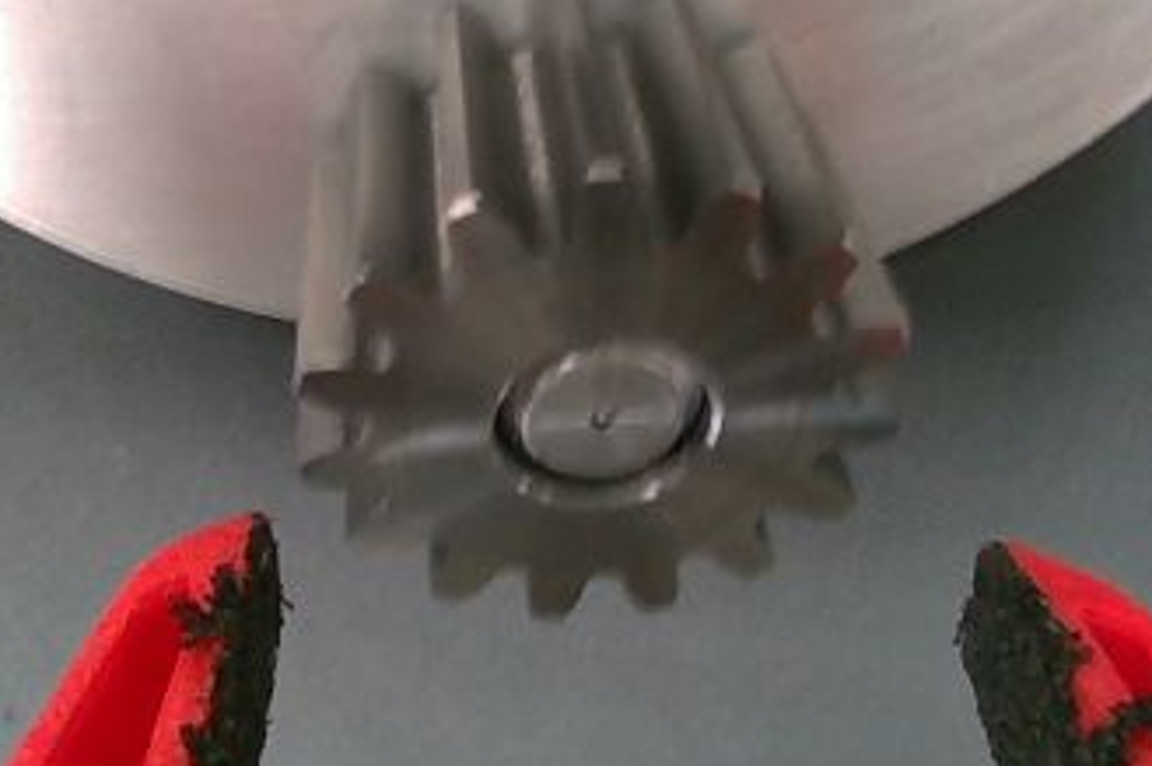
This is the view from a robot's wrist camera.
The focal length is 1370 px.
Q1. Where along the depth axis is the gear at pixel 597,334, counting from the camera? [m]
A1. approximately 0.082 meters

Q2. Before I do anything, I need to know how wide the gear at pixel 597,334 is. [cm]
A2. approximately 3.7 centimeters

